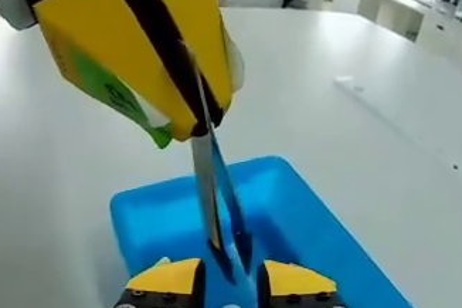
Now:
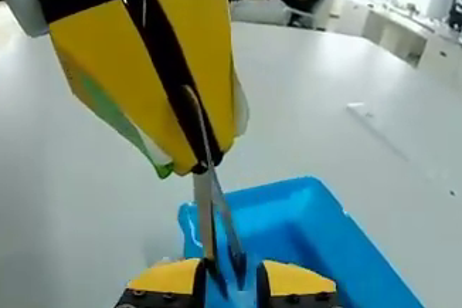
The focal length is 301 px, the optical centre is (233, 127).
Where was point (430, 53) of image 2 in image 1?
[427, 27]
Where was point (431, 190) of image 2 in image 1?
[433, 166]
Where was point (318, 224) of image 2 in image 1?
[293, 212]
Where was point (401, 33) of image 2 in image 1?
[397, 10]
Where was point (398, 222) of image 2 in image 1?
[396, 203]
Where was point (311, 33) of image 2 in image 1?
[302, 12]
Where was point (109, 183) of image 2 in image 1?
[69, 179]
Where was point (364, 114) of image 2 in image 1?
[353, 87]
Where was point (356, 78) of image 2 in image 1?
[346, 53]
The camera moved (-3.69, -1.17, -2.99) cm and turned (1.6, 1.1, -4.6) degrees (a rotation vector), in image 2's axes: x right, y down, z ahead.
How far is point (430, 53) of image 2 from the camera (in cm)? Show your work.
Match in image 1: (427, 27)
Lens distortion: too large to triangulate
Depth by eye ≈ 223.3 cm
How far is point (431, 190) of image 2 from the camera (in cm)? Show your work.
Match in image 1: (433, 166)
Lens distortion: too large to triangulate
Depth by eye ≈ 34.8 cm
